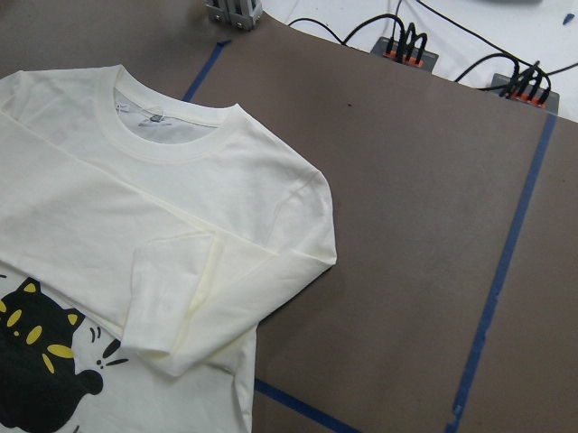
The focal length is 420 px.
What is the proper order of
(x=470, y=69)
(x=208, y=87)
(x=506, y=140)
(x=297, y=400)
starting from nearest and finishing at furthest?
(x=297, y=400), (x=506, y=140), (x=208, y=87), (x=470, y=69)

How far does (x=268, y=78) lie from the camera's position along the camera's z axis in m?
0.51

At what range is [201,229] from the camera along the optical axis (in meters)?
0.45

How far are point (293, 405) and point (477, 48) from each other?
57.2cm

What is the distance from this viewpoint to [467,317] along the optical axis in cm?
40.4

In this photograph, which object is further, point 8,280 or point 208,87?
point 208,87

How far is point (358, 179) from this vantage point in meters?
0.46

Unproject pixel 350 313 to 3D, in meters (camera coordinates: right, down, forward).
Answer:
(0.060, 0.097, 0.412)

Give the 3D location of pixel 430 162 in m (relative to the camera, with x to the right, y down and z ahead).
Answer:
(0.155, -0.058, 0.462)

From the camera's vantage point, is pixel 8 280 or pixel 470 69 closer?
pixel 8 280

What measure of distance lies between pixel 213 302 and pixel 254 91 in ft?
0.85

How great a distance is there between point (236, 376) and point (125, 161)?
10.78 inches

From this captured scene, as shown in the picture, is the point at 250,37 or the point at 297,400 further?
the point at 250,37

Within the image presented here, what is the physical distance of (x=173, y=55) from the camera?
0.54m

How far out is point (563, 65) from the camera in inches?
24.26

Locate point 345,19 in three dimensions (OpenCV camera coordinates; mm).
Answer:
(89, -315, 671)

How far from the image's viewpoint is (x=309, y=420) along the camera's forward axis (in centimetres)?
38.0

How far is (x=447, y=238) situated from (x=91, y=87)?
460 mm

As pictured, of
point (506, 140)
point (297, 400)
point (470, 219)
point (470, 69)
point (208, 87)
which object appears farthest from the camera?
point (470, 69)

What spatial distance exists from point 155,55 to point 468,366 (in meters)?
0.51

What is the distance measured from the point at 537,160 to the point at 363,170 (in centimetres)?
19.0

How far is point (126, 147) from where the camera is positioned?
492 mm

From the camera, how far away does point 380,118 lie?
486 mm
